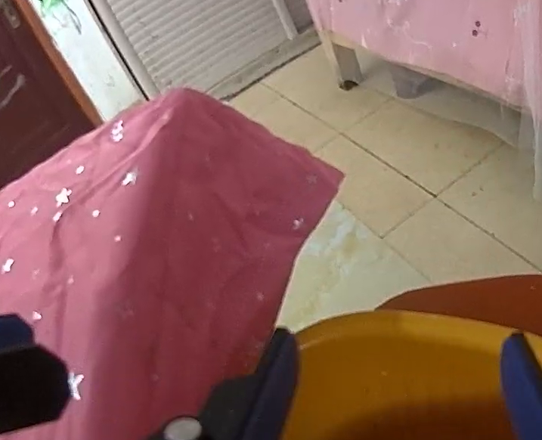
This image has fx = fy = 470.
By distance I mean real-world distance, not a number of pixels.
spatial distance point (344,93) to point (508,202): 89.5 centimeters
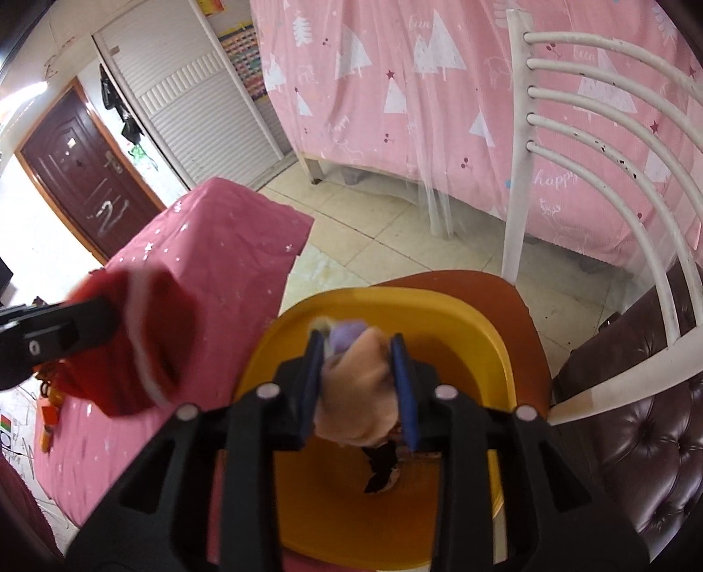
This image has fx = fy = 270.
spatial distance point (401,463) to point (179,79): 224.5 centimeters
